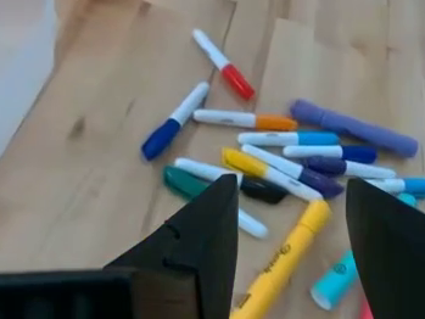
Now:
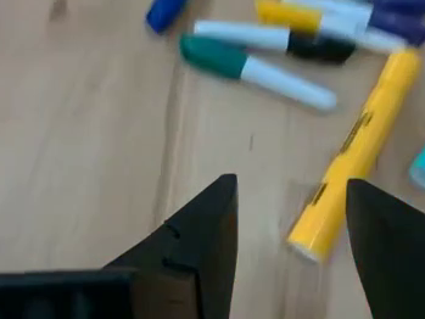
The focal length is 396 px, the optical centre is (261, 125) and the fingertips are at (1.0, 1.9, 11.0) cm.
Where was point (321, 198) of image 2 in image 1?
[245, 304]
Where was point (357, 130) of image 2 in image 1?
[278, 256]
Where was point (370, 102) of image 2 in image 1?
[291, 236]
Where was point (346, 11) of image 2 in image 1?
[285, 166]
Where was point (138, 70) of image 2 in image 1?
[128, 186]
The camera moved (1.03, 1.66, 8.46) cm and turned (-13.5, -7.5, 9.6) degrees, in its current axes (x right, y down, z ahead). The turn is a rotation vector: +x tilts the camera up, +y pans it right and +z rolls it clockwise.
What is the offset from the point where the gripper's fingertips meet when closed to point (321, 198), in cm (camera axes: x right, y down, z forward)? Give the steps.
In image 1: (245, 304)
Lens distortion: small
Without the rotation = (245, 304) rotated by (13.5, 7.5, -9.6) degrees = (317, 198)
Parallax in x = 317 − 321 = -4 px, too small to triangulate
Estimated depth ≈ 17.1 cm
Right of the camera = (x − centre x) × depth ÷ focal length = (321 − 261) × 17.1 ÷ 396 = 2.6 cm
Down from the camera = (y − centre y) × depth ÷ focal length = (198 − 125) × 17.1 ÷ 396 = 3.2 cm
From the fingertips = (right, down, depth) − fingertips = (2.6, 3.2, 17.1) − (1.0, 1.9, 11.0) = (1.6, 1.3, 6.1) cm
If I closed now, would that point be between the fingertips? no
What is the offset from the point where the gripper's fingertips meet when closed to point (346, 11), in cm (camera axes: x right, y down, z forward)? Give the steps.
In image 1: (285, 166)
Lens distortion: small
Without the rotation = (285, 166) rotated by (13.5, 7.5, -9.6) degrees = (337, 63)
Parallax in y = 63 − 11 = 52 px
Pixels from centre = 63 − 125 = -62 px
Depth = (focal length × move down − pixels from centre × move ahead) ÷ parallax = (396 × 1.66 − (-62) × 8.46) ÷ 52 = (657.36 − (-524.52)) ÷ 52 = 1181.88 ÷ 52 = 22.7 cm
Right of the camera = (x − centre x) × depth ÷ focal length = (346 − 261) × 22.7 ÷ 396 = 4.9 cm
Down from the camera = (y − centre y) × depth ÷ focal length = (11 − 125) × 22.7 ÷ 396 = -6.5 cm
From the fingertips = (right, down, depth) − fingertips = (4.9, -6.5, 22.7) − (1.0, 1.9, 11.0) = (3.9, -8.4, 11.7) cm
If I closed now, would that point be between the fingertips? no
